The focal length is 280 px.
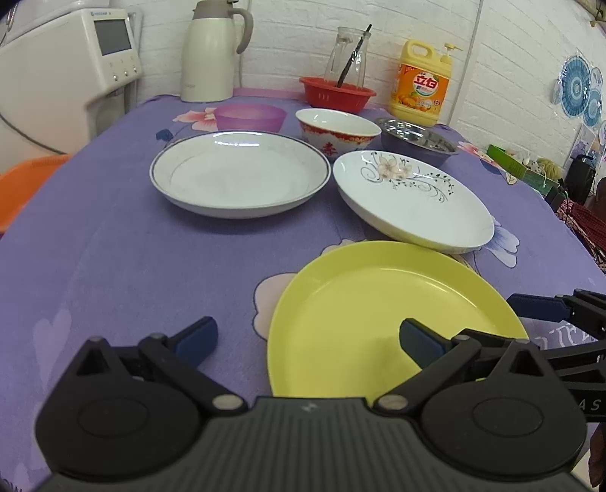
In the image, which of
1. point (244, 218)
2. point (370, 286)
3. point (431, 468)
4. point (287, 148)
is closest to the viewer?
point (431, 468)

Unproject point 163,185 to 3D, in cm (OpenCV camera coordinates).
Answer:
(-13.3, -5.9, 22.2)

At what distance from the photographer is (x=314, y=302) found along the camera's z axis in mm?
175

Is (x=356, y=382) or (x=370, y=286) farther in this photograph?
(x=370, y=286)

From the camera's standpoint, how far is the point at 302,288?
17.0 centimetres

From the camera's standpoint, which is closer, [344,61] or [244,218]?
[244,218]

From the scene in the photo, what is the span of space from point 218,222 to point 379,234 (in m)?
0.141

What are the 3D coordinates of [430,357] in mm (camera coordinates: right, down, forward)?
(50, 45, 107)

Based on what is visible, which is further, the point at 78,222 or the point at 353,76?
the point at 353,76

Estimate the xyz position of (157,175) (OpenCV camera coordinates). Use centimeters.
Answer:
(-14.3, -7.0, 22.5)

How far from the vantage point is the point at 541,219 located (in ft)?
1.236

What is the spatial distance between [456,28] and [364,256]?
874 mm

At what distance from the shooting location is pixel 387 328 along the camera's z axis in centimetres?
17.3

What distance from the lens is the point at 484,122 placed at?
803 millimetres

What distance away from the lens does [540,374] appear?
60mm

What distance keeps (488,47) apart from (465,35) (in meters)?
0.102

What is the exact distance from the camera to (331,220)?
25.6cm

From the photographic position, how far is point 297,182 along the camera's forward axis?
28.2 centimetres

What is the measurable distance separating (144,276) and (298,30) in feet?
2.363

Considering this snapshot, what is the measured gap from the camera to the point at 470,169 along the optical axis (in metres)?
0.467

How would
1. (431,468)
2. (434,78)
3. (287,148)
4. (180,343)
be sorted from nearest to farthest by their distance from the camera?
(431,468), (180,343), (287,148), (434,78)

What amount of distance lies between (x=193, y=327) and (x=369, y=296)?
11.6 centimetres

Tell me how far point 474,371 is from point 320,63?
789 millimetres
